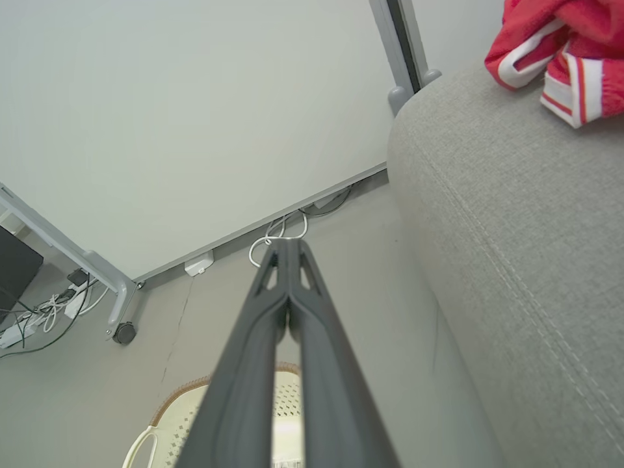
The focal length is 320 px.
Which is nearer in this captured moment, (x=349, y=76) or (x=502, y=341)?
(x=502, y=341)

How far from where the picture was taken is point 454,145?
0.995ft

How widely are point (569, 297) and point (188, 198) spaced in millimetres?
812

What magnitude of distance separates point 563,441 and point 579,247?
0.103 m

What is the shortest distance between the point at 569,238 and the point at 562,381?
81 mm

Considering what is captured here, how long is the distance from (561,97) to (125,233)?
971 mm

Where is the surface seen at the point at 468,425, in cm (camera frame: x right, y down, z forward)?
(21.6, 26.5, 44.4)

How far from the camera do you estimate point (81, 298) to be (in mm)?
1217

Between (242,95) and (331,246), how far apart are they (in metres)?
0.411

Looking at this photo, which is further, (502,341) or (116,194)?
(116,194)

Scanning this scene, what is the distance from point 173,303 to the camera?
94.1cm

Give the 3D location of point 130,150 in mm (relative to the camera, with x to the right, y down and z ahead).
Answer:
(-434, -200, 723)

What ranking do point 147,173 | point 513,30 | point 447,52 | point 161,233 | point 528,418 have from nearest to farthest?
point 528,418 < point 513,30 < point 447,52 < point 147,173 < point 161,233

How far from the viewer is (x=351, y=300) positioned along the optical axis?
0.677 metres

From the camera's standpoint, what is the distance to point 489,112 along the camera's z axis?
29.7 centimetres

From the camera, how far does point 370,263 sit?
72.3 cm

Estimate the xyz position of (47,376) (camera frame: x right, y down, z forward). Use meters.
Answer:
(-0.877, 0.473, 0.966)

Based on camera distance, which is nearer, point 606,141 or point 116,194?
point 606,141

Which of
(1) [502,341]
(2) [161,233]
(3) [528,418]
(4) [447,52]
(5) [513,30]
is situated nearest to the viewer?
(3) [528,418]

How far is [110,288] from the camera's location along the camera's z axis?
1.184m

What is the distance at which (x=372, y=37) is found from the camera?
63.4 centimetres

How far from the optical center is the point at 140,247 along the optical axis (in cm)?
91.8

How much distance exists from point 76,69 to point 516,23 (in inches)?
29.61
